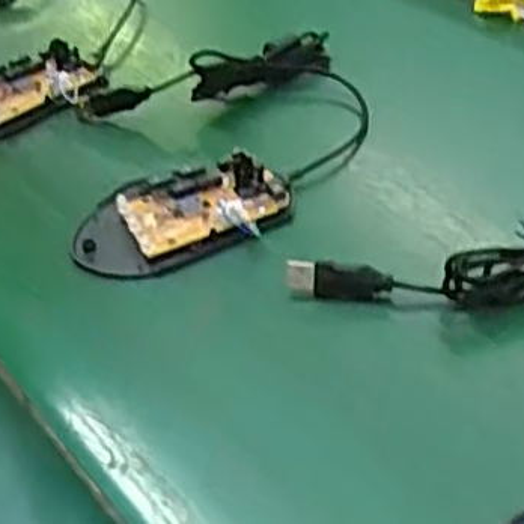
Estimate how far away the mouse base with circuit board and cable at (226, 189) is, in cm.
50.2
